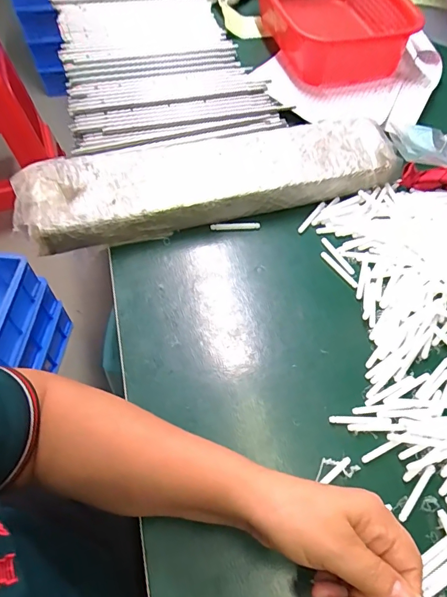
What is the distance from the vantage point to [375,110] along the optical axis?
0.642m

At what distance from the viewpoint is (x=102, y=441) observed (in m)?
0.303

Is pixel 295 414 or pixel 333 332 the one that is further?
pixel 333 332

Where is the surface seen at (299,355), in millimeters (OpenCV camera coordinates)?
(79, 60, 418)

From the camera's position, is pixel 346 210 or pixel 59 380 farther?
pixel 346 210

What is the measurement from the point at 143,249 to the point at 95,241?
5.2cm

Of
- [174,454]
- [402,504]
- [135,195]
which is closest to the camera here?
[174,454]

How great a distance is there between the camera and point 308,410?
382mm

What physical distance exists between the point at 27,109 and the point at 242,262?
46.71 inches

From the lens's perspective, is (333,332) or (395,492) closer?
(395,492)

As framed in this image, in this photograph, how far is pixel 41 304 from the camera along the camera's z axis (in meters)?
1.127

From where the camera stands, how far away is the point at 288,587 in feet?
0.978

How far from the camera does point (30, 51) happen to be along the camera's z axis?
1.789 m

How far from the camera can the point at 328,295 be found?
460 mm

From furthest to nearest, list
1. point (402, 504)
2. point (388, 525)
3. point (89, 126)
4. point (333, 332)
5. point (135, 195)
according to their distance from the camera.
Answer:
point (89, 126)
point (135, 195)
point (333, 332)
point (402, 504)
point (388, 525)

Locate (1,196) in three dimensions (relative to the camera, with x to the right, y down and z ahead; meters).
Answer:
(-0.645, -0.287, 1.344)

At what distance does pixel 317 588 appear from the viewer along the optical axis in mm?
246

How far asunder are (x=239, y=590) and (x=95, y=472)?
0.484ft

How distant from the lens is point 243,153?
1.785 feet

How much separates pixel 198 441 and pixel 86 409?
3.64 inches

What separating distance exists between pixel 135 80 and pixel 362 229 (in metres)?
0.417

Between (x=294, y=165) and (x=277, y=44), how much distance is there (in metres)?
0.354

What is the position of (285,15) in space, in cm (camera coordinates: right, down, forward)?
(11.4, -48.8, 80.2)
